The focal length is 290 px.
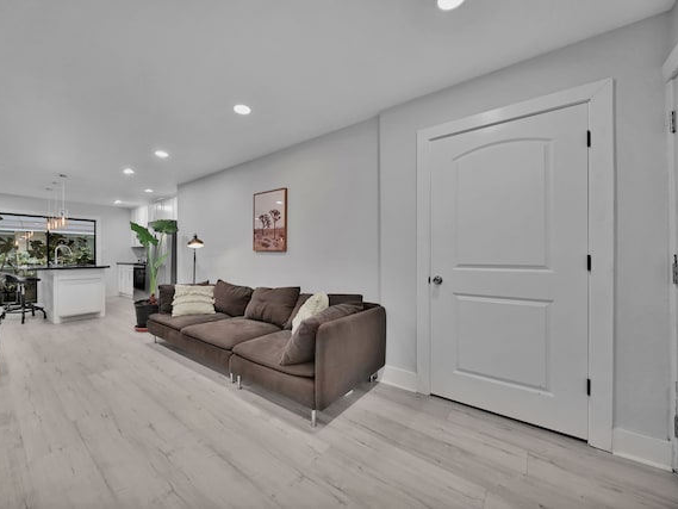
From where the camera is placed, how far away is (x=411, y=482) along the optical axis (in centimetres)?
152

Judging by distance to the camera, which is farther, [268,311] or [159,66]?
[268,311]

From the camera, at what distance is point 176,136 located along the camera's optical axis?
10.8 ft

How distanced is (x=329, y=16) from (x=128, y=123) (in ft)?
8.03

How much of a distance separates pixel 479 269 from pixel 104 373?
11.5 ft

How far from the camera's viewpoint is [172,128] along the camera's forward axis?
3.07 meters

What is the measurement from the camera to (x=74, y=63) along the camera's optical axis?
6.54 feet

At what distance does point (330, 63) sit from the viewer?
2097mm

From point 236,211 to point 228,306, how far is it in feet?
4.71

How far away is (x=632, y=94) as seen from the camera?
1.76m

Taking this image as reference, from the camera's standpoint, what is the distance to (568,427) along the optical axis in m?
1.91

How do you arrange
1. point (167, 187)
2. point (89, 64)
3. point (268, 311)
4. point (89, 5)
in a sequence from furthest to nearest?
point (167, 187), point (268, 311), point (89, 64), point (89, 5)

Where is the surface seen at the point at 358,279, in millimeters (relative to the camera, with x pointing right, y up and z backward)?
(189, -256, -3003)

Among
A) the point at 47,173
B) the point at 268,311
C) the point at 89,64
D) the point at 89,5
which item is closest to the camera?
the point at 89,5

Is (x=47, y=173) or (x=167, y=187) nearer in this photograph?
(x=47, y=173)

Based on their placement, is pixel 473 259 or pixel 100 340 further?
pixel 100 340

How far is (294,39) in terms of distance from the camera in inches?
72.6

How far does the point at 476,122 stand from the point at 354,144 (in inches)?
46.6

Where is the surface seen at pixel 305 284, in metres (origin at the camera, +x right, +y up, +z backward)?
(-0.40, -0.35, -3.44)

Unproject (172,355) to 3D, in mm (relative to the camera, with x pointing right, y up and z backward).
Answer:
(-1919, -1164, -3303)

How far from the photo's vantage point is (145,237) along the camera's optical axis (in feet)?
16.0

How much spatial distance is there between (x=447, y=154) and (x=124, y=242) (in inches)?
337

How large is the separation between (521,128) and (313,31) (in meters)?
1.52
